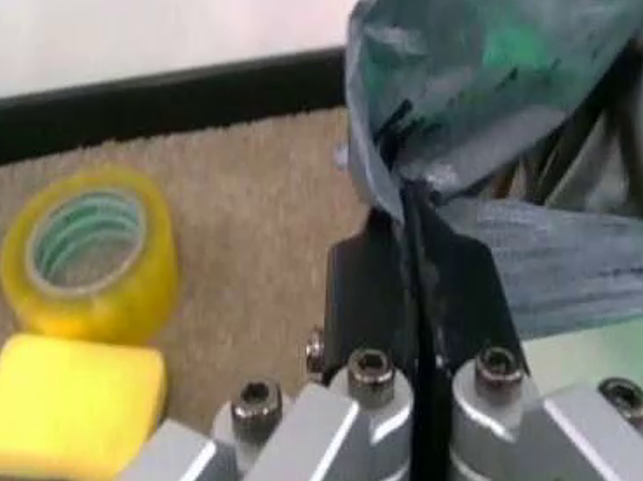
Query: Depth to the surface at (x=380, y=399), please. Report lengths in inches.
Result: Estimated at 4 inches.
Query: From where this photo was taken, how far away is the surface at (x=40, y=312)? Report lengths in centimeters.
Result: The depth is 39 centimeters.
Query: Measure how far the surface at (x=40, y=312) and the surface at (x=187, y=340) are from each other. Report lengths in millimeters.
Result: Roughly 98 millimeters.
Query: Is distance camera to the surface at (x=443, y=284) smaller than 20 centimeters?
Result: yes
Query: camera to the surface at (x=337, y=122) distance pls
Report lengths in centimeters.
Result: Depth: 55 centimeters.
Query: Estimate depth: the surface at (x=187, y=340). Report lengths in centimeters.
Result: The camera is 42 centimeters from the surface at (x=187, y=340).
